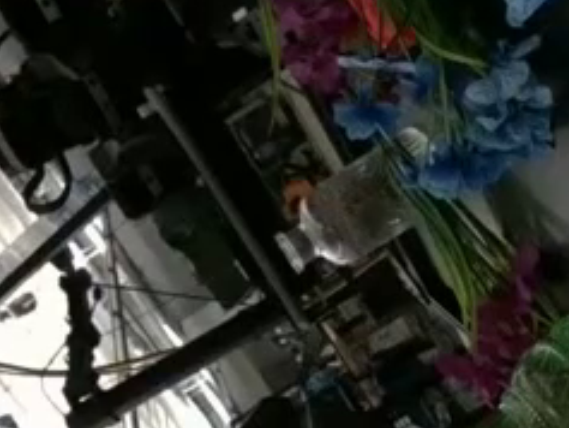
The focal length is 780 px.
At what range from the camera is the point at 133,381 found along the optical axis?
114.5cm

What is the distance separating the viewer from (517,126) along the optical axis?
1.197ft

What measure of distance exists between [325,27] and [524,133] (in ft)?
0.491

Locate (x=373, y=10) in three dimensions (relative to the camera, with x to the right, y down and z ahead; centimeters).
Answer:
(4.7, -10.8, 43.6)

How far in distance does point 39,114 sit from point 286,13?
0.683 ft

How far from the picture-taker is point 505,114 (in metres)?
0.363

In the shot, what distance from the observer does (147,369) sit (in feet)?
3.772

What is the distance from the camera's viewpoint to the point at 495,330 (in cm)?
50.8

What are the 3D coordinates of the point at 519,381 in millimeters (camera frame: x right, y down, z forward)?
(109, 78, 365)

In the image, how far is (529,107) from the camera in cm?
35.9

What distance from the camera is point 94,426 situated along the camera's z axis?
113.0 cm

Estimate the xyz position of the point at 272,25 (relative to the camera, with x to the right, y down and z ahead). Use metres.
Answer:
(-0.009, -0.113, 0.487)

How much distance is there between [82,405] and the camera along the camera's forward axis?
113.9 centimetres

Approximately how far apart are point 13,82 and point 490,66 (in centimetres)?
35.6

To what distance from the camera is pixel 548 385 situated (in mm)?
347
